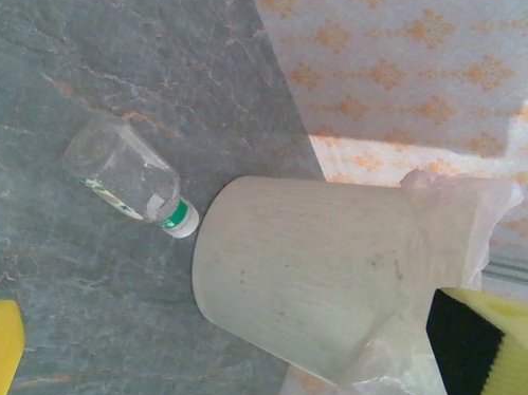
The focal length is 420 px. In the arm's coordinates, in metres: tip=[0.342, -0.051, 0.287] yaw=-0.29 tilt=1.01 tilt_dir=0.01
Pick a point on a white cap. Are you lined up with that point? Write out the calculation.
White cap: pixel (188, 224)
Going straight down, the gripper lands: left of the image
Error right in the image ≈ 0.260 m
Error up in the image ≈ -0.108 m
Image right, in the arm's axes = (cos(yaw), sin(yaw)) = (cos(-0.29), sin(-0.29)) = (0.958, -0.286)
Image up, in the arm's axes = (-sin(yaw), cos(yaw)) = (0.286, 0.958)
Move = error right · image right + error up · image up = 0.260 · (0.958, -0.286) + (-0.108) · (0.286, 0.958) = (0.218, -0.178) m
New position = tip + move = (0.342, -0.051) + (0.218, -0.178) = (0.560, -0.229) m
Distance to move = √(0.218² + (-0.178)²) = 0.281 m
Lined up (within 0.02 m)? 0.281 ≥ 0.02, so no
